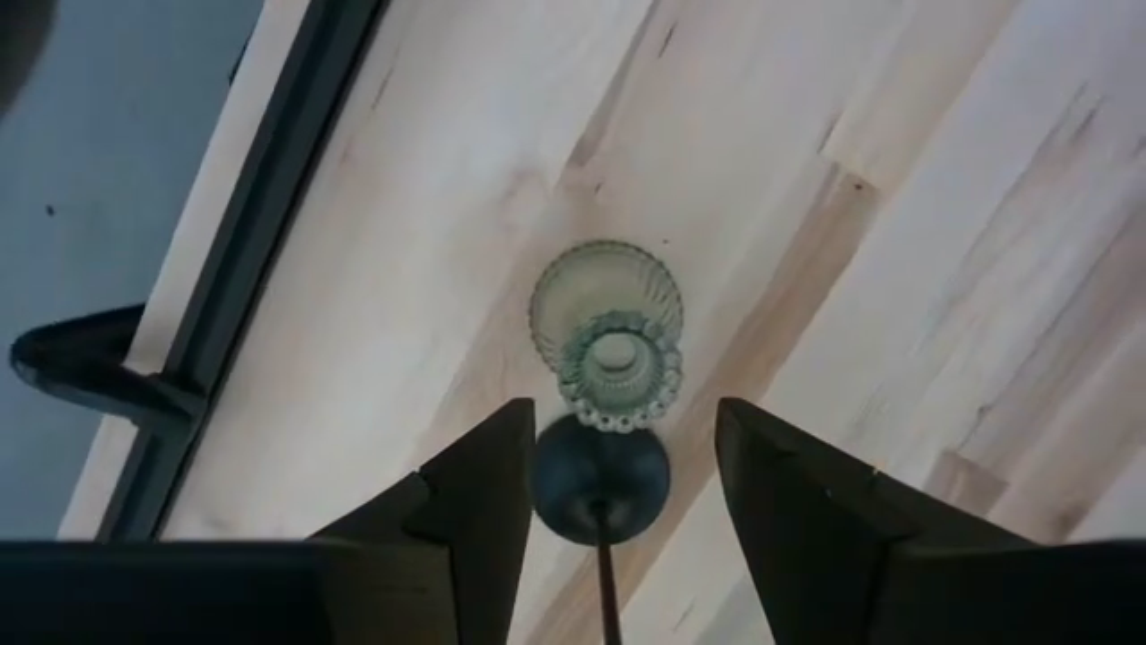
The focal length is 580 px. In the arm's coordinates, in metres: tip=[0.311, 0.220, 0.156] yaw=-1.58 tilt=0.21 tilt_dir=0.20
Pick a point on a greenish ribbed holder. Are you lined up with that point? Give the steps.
Greenish ribbed holder: at (622, 325)
Spot straight below the gripper: (620, 357)
Offset right in the image ≈ 0.000 m
Offset up in the image ≈ 0.010 m
Image right, in the arm's axes = (cos(yaw), sin(yaw)) = (cos(-1.58), sin(-1.58)) = (-0.009, -1.000)
Image up, in the arm's axes = (-sin(yaw), cos(yaw)) = (1.000, -0.009)
Move = offset right · image right + offset up · image up = 0.000 · (-0.009, -1.000) + 0.010 · (1.000, -0.009) = (0.010, 0.000) m
New position = tip + move = (0.311, 0.220) + (0.010, 0.000) = (0.321, 0.220) m
Length of the move = √(0.010² + 0.000²) = 0.010 m
Lined up (within 0.02 m)? 0.010 < 0.02, so yes
